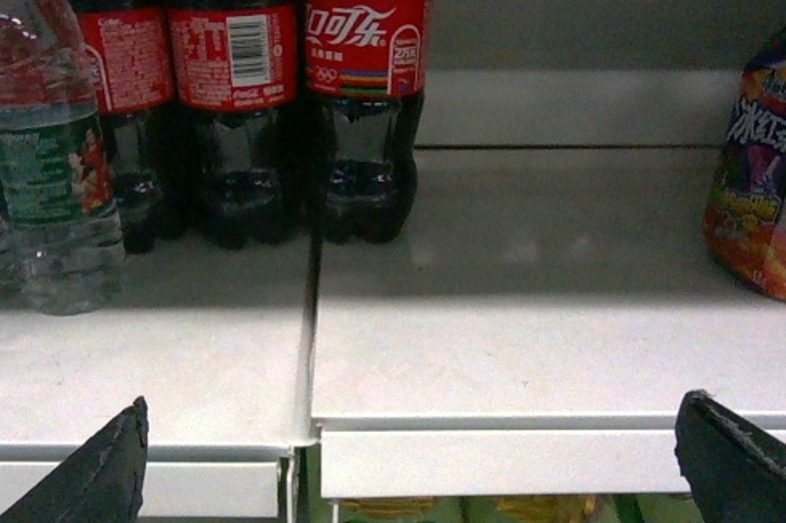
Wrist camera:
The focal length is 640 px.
The along-axis distance from the fingertips to the purple packet works out to ten inches.
Centering the tool tip on the purple packet calls for a sideways translation of nine inches to the right.
